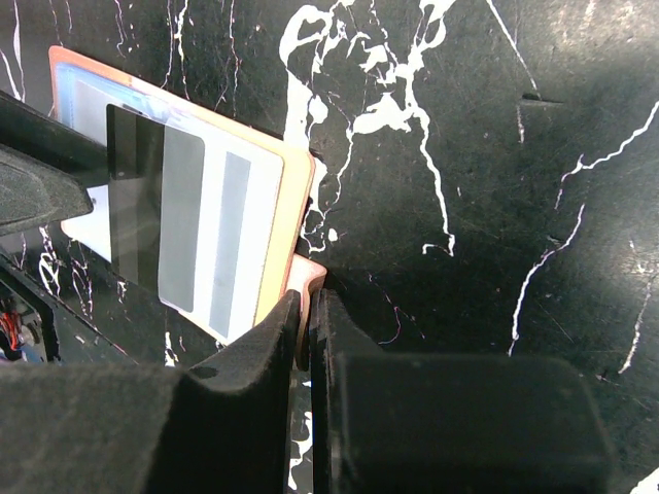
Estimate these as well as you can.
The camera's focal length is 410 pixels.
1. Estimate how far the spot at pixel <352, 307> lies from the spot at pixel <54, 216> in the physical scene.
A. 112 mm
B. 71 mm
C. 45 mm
A
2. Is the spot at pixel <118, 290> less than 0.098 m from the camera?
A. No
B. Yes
A
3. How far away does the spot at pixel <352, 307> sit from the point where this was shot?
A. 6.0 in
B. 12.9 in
A
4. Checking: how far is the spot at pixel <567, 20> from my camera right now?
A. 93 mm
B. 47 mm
A
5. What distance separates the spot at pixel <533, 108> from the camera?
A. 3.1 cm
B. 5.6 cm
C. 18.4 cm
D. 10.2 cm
D
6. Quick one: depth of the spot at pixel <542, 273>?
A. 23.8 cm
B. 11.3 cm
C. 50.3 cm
B
